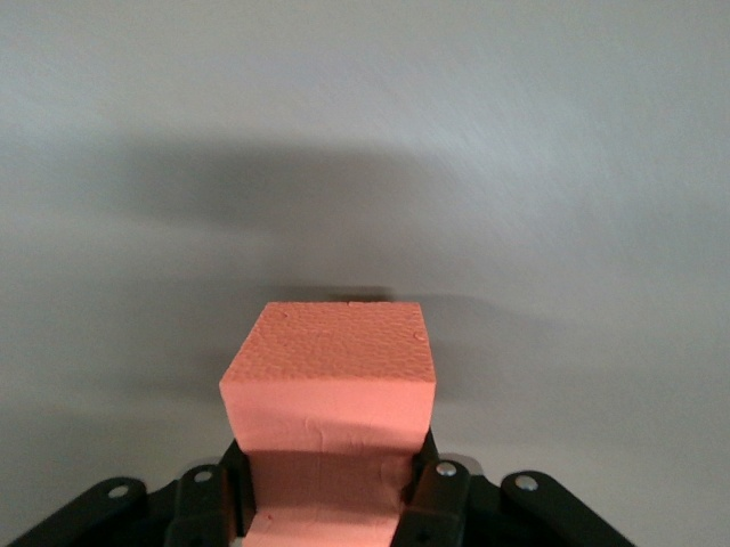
Seen from the camera, the orange block at (x=331, y=376) lies at a depth of 0.115 m.
distance from point (x=201, y=81) to point (x=671, y=71) is roughly 0.196 m
The camera depth at point (x=307, y=507) is 0.132 m.
The 3D distance between point (x=632, y=211) and the orange block at (x=331, y=376) comes to 0.158 m.
Seen from the camera, point (x=632, y=211) lies at a depth of 0.193 m.
Along the camera's viewing axis, point (x=524, y=92) is 0.183 m out.
The camera's distance to point (x=201, y=81) comes out to 0.187 m.
